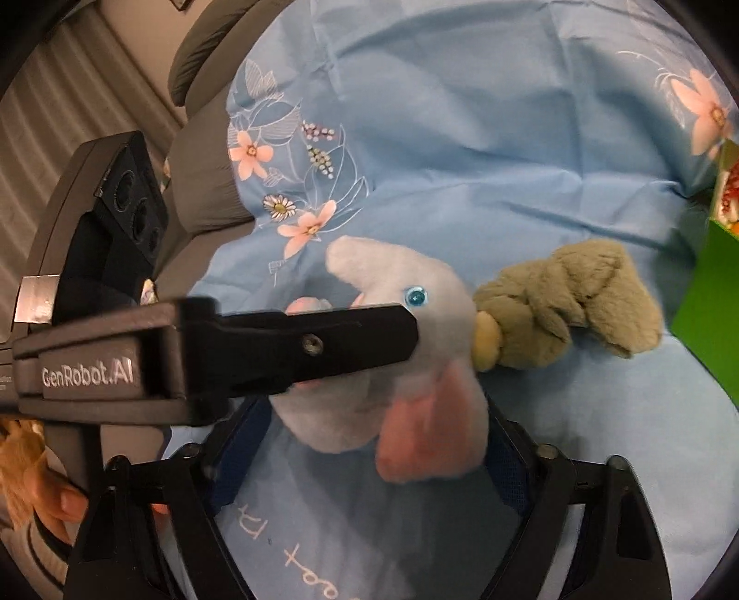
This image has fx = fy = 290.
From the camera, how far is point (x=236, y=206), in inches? 18.9 inches
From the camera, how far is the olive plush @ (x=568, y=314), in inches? 3.6 inches
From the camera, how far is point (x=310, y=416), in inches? 3.8 inches
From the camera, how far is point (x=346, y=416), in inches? 3.9 inches
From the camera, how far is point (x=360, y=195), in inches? 14.0 inches
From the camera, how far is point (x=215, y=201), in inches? 20.2 inches
